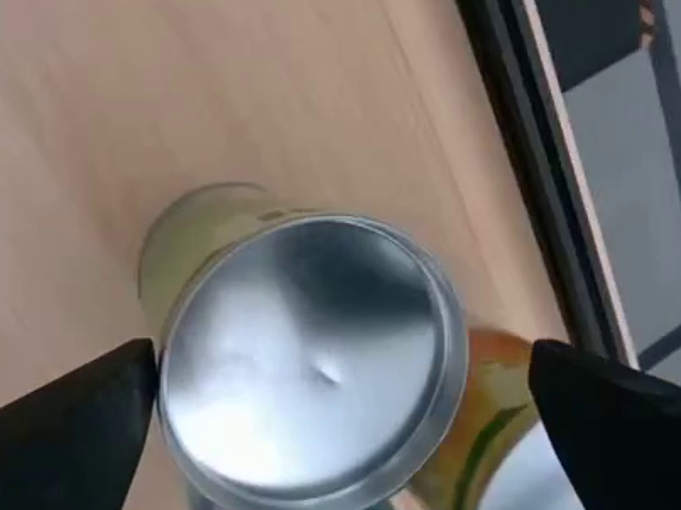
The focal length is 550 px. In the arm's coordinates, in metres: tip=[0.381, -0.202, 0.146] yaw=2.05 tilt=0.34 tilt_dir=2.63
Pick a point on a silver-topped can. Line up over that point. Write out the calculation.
Silver-topped can: pixel (313, 363)
Going straight down, the gripper lands at: (334, 343)
Offset right in the picture ≈ -0.005 m
Offset up in the picture ≈ -0.004 m
Picture right, in the arm's axes = (cos(yaw), sin(yaw)) = (cos(2.05), sin(2.05)) = (-0.461, 0.887)
Picture up, in the arm's axes = (-sin(yaw), cos(yaw)) = (-0.887, -0.461)
Move = offset right × picture right + offset up × picture up = -0.005 × (-0.461, 0.887) + (-0.004) × (-0.887, -0.461) = (0.006, -0.003) m
Goal = tip + move = (0.381, -0.202) + (0.006, -0.003) = (0.387, -0.205) m
Length of the move = √(0.006² + (-0.003)²) = 0.007 m
Already lined up (within 0.02 m)? 0.007 < 0.02, so yes
